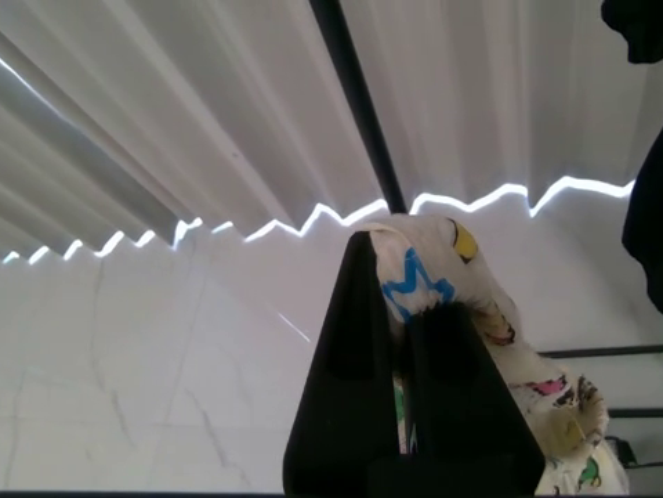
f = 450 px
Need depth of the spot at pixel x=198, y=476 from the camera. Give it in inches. 47.6 inches
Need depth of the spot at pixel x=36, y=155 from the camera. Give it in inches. 54.5 inches
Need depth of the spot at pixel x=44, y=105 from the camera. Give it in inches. 48.1 inches
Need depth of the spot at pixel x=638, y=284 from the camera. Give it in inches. 42.6 inches
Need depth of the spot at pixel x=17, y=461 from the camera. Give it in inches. 56.4 inches
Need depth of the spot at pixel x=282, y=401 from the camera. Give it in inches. 48.7 inches
